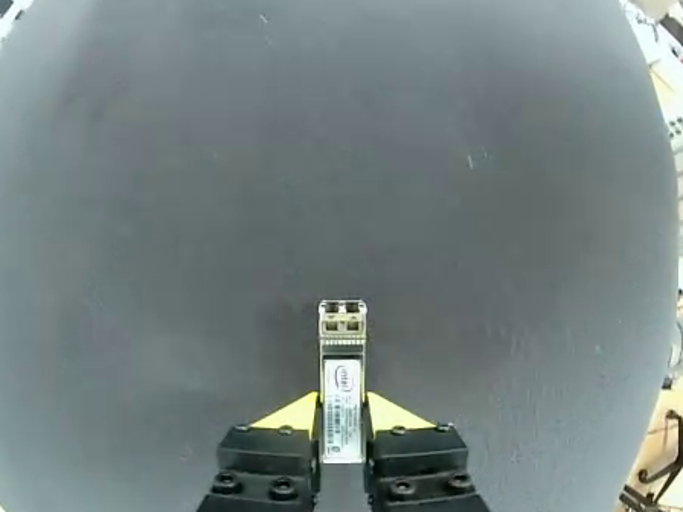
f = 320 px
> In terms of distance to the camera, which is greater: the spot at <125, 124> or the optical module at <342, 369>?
The spot at <125, 124>.
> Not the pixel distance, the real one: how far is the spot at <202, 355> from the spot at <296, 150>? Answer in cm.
About 8.3 cm.
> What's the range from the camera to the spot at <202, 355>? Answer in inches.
About 4.2 in.
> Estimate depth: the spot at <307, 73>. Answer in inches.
About 4.6 in.
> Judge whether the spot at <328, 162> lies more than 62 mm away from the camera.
Yes.
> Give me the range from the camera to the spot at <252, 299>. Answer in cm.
About 10.8 cm.
